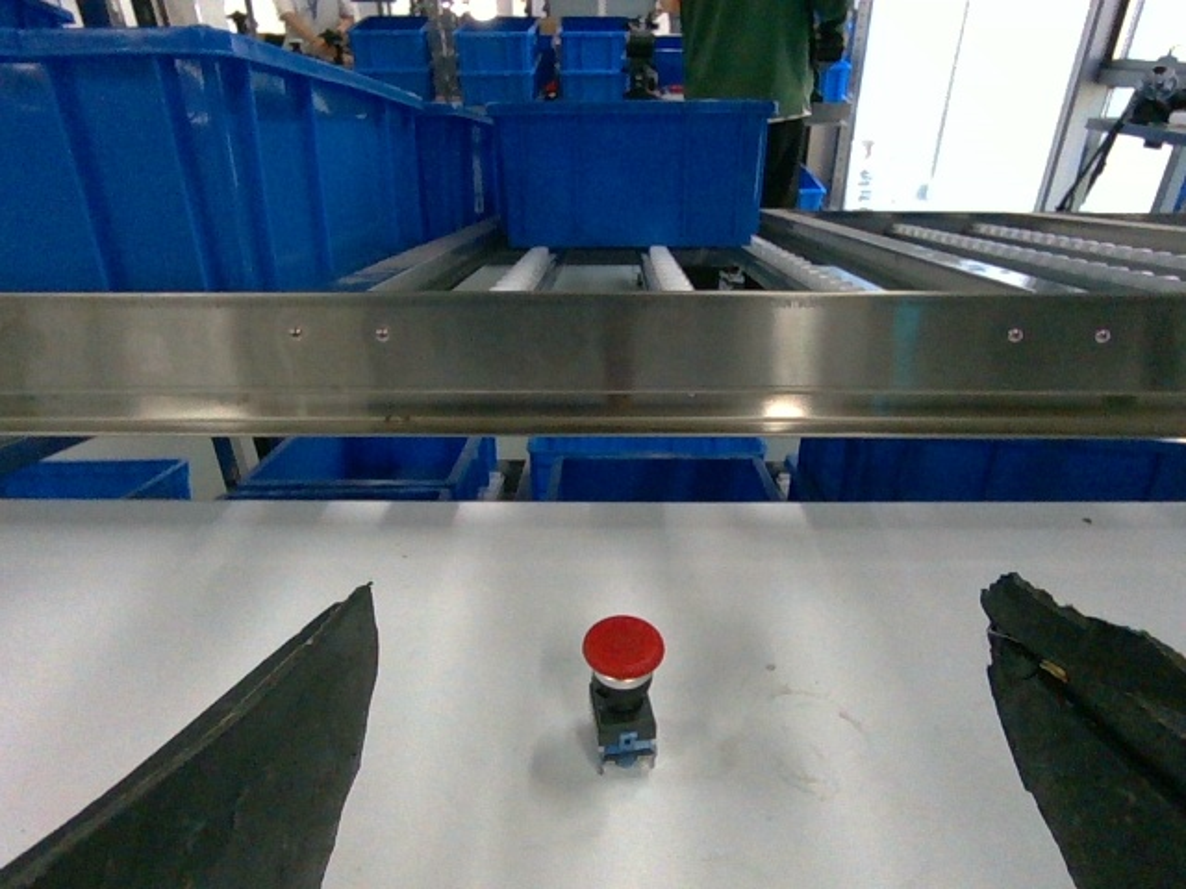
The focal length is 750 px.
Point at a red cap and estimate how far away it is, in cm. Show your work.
Pixel: (623, 647)
Endpoints: (582, 647), (664, 647)
Size in pixels = 664 - 582 = 82 px
Real size ≈ 3.8 cm
Depth = focal length · real size / size in pixels = 750 · 3.8 / 82 = 34.8 cm
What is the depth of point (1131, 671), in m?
0.08
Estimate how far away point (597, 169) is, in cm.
90.5
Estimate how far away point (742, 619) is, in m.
0.46
